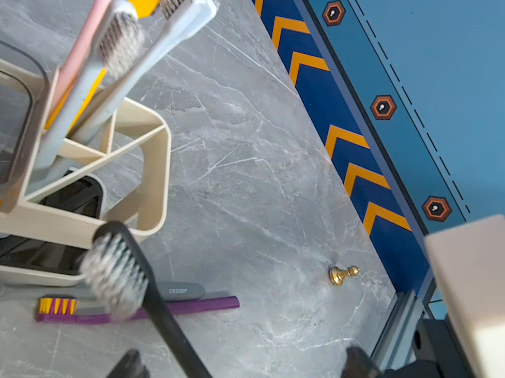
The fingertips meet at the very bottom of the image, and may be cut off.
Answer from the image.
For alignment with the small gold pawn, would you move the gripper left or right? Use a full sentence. The lateral correction needed for the small gold pawn is to the right.
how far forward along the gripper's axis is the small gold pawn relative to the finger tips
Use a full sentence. The remaining forward travel before the fingers are even with the small gold pawn is 31.8 centimeters.
